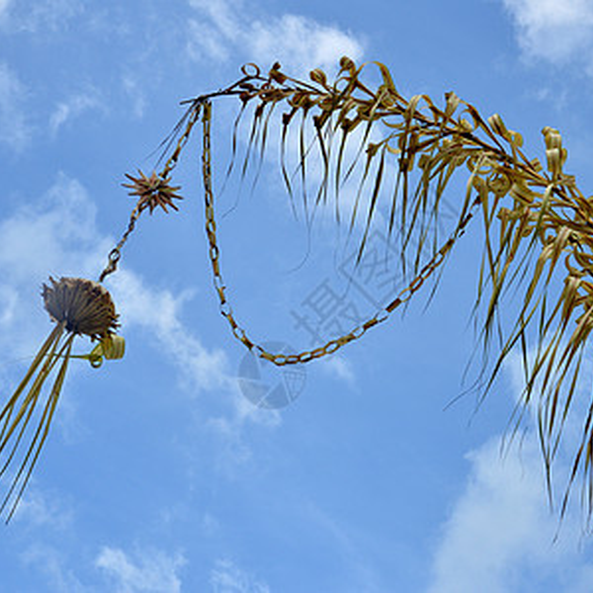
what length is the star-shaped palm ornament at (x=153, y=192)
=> The overall length of the star-shaped palm ornament at (x=153, y=192) works out to 0.20m.
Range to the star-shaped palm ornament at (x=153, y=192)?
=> Relative to the camera, the star-shaped palm ornament at (x=153, y=192) sits at a depth of 4.62m.
